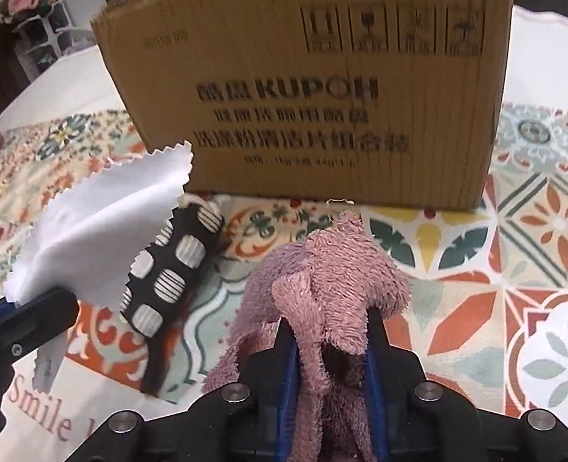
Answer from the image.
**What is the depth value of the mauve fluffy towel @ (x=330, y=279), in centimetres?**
10.5 cm

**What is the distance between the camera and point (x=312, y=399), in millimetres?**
92 mm

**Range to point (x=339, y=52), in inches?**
6.2 in

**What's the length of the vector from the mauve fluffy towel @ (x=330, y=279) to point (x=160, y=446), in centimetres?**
6.4 cm

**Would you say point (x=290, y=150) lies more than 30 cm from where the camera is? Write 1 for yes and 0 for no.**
0

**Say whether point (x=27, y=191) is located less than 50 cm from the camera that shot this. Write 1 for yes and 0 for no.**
1

